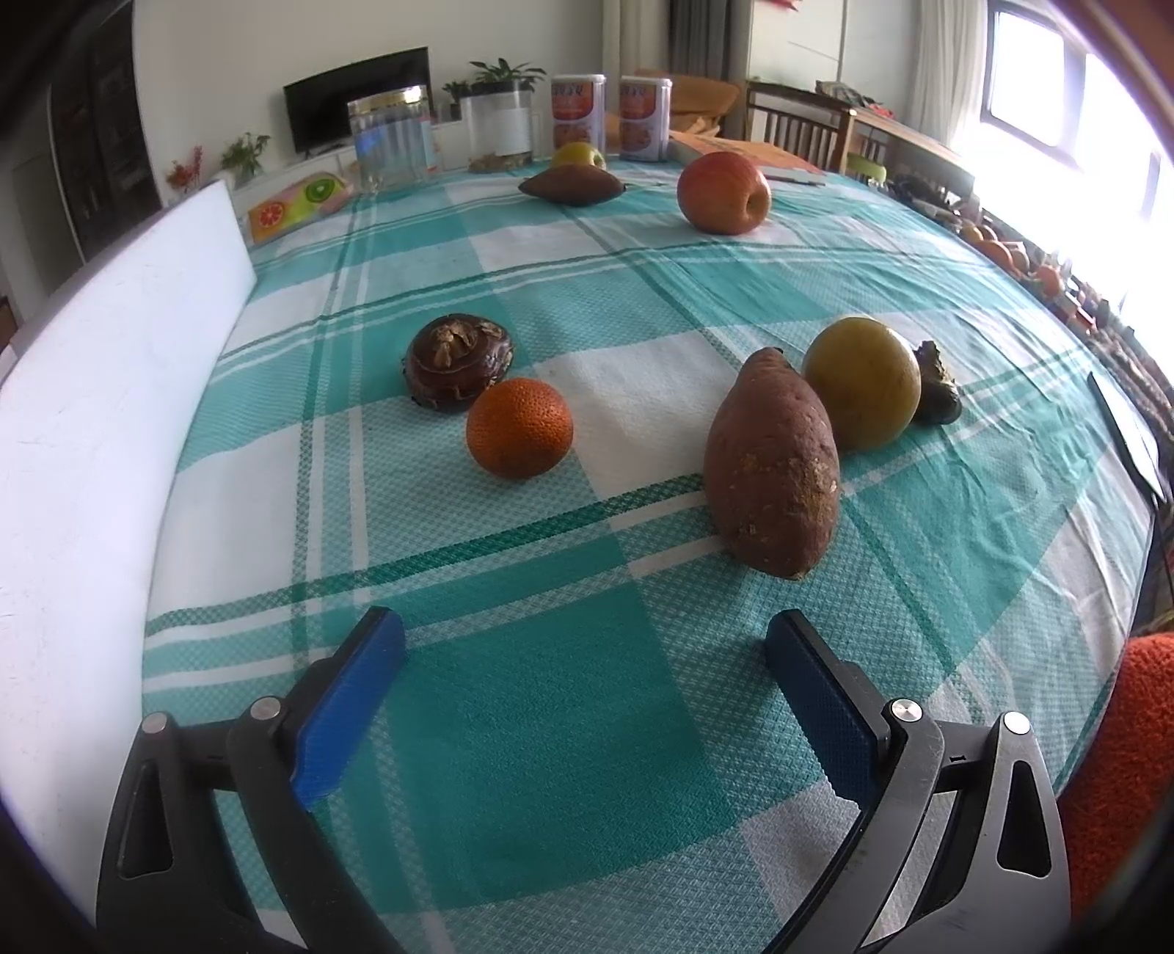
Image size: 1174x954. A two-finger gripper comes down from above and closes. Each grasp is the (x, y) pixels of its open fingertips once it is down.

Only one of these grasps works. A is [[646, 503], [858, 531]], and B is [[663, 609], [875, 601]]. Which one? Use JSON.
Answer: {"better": "A", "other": "slips"}

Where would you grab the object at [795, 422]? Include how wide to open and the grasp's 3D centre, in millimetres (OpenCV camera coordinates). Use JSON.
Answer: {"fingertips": [[638, 436], [867, 497]], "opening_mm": 79, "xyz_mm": [55, -6, 134]}

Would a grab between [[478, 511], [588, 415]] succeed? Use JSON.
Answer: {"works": true}

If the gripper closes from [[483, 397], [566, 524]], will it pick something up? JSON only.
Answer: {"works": true}

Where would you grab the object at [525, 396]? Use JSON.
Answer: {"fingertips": [[453, 420], [596, 498]]}

